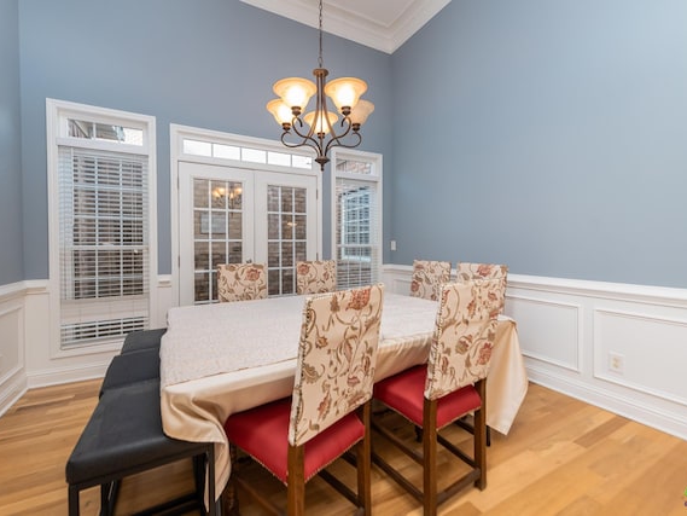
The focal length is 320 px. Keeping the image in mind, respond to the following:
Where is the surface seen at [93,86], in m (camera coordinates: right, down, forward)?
(-2.16, -1.48, 2.74)

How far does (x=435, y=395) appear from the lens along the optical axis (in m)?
1.38

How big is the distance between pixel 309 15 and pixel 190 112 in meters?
1.84

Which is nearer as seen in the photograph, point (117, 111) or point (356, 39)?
point (117, 111)

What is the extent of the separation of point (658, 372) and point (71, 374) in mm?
4399

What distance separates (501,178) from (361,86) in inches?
70.9

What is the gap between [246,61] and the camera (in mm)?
3428

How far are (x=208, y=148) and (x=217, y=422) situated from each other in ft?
9.49

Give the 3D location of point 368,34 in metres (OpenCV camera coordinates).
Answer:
(0.31, -2.82, 4.11)

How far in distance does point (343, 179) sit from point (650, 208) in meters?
2.89

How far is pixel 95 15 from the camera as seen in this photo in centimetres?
275

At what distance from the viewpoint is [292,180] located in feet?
12.1

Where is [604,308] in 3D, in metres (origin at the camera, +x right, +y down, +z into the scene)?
(1.85, 0.36, 2.36)

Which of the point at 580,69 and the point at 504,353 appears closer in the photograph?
the point at 504,353

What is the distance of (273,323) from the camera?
1849mm

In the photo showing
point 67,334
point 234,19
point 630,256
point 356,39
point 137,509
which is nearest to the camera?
point 137,509

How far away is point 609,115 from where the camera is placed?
92.6 inches

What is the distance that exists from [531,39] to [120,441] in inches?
151

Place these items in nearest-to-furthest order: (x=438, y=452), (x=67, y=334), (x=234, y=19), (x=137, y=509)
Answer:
(x=137, y=509) → (x=438, y=452) → (x=67, y=334) → (x=234, y=19)

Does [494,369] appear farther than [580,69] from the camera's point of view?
No

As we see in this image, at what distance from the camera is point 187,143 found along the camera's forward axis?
10.4ft

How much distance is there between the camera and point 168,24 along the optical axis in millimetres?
3043

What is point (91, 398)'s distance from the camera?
245 cm
